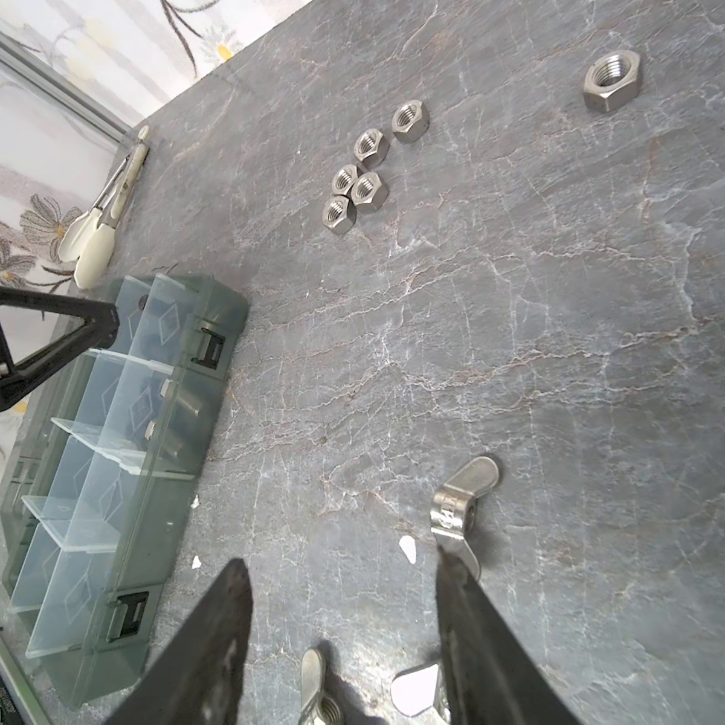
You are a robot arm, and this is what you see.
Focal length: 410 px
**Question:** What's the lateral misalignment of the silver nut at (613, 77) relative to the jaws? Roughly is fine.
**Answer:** 15 cm to the right

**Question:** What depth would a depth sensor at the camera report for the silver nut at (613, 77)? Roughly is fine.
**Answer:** ~21 cm

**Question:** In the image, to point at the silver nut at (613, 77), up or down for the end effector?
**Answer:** up

